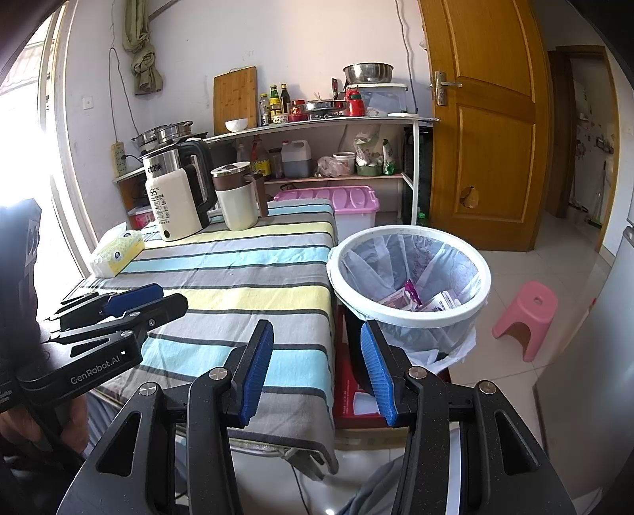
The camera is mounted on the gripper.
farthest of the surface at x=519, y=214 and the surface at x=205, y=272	the surface at x=519, y=214
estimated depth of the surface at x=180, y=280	368 millimetres
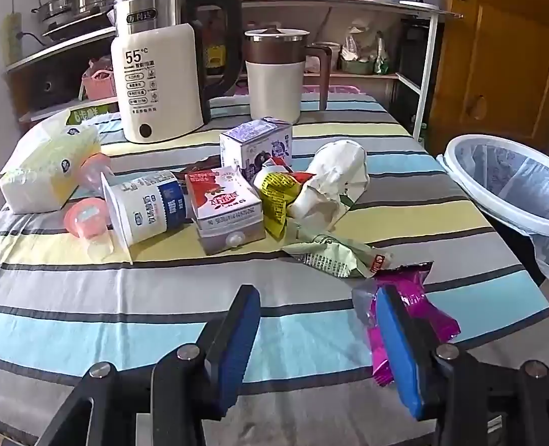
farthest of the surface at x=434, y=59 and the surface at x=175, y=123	the surface at x=434, y=59
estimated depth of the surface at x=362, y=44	1125 millimetres
